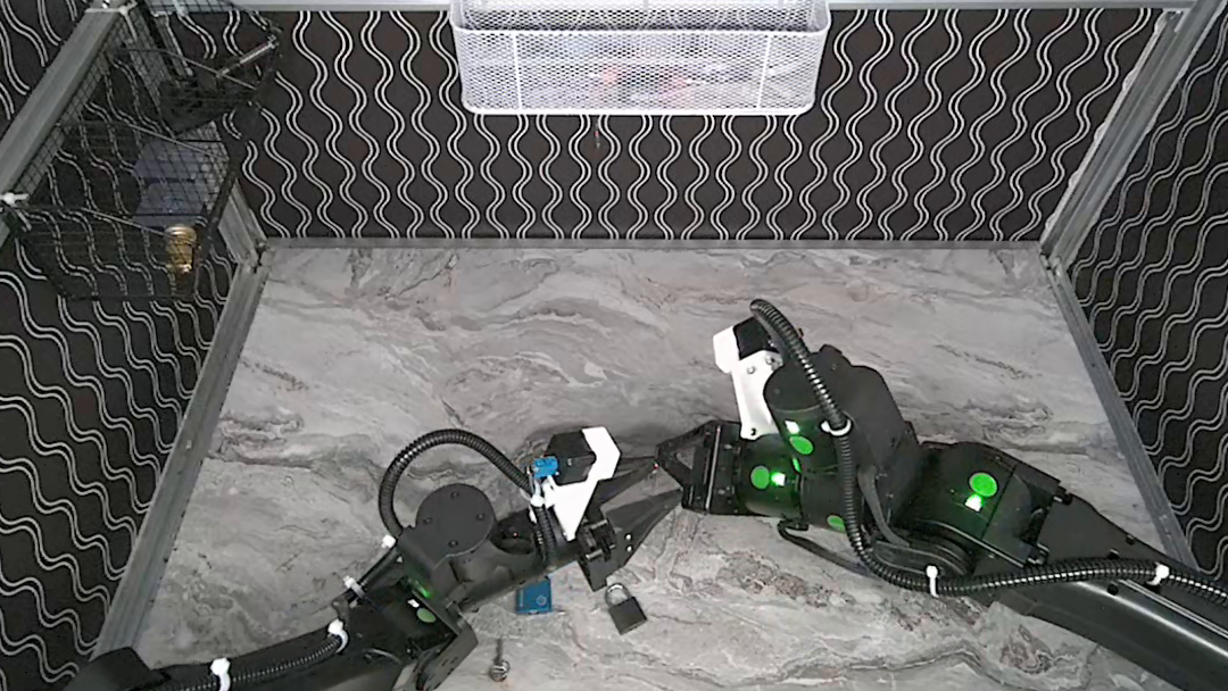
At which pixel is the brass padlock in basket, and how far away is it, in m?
(180, 235), 0.824 m
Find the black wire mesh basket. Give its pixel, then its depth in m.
(123, 166), 0.956 m
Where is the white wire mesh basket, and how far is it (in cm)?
(711, 50), 96.2 cm
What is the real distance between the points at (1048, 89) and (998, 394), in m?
0.387
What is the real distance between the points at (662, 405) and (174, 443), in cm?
61.9
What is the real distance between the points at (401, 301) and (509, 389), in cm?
21.7
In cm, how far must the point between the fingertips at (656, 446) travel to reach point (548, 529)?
10.9
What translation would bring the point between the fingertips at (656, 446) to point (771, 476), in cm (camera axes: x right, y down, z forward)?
7.2, 0.6, -11.5
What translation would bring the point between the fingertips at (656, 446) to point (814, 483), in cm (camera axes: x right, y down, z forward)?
8.8, 0.1, -16.6
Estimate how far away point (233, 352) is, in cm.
111.4
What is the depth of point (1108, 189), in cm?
114.0
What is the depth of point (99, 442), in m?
0.909
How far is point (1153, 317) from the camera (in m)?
1.048
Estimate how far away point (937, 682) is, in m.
0.846
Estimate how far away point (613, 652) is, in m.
0.868
